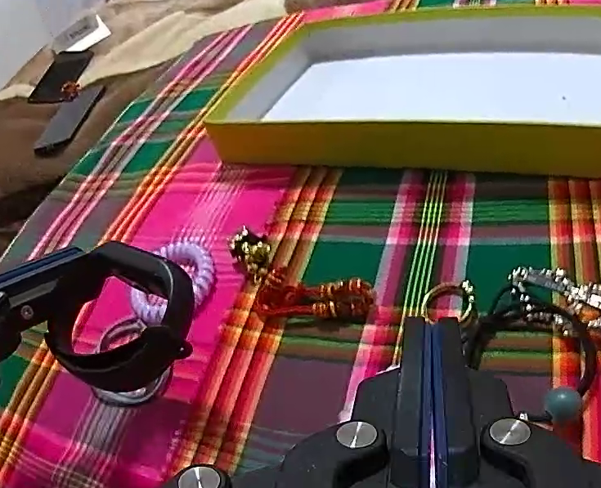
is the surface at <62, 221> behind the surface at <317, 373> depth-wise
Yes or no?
yes
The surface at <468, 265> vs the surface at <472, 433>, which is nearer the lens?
the surface at <472, 433>
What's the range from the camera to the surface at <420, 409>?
approximately 8.3 centimeters
